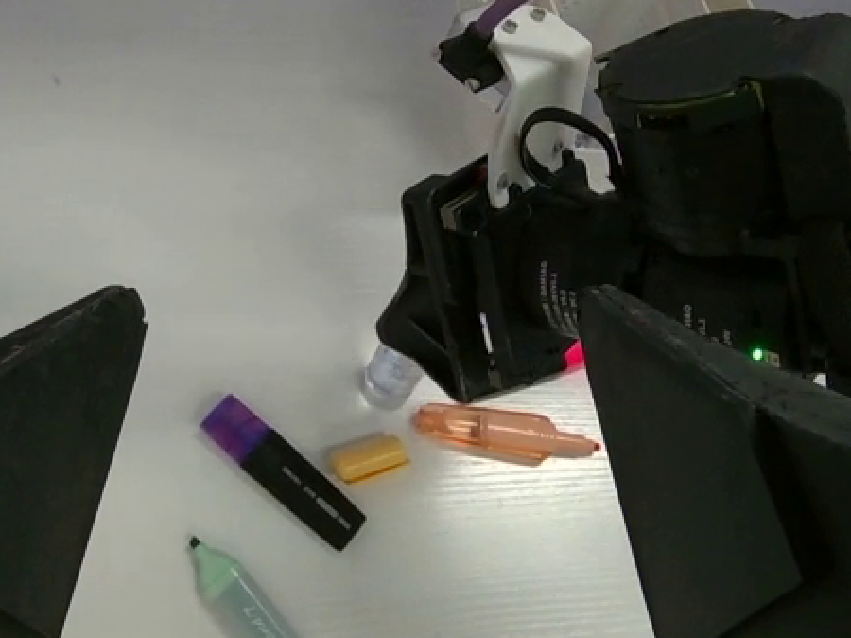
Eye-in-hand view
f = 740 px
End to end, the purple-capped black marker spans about 10 centimeters.
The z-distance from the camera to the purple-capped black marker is 41 centimeters.
